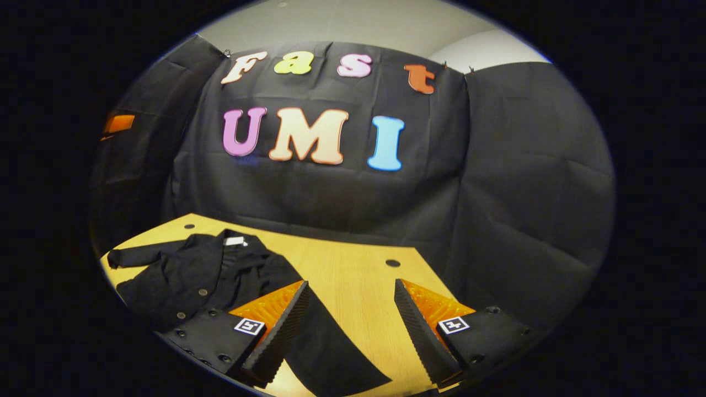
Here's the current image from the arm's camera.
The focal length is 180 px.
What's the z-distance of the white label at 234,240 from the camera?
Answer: 0.557 meters.
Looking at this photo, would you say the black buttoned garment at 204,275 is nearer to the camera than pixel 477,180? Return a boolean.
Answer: True
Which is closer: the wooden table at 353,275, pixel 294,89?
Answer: The wooden table at 353,275.
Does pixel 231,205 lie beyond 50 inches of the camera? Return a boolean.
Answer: False
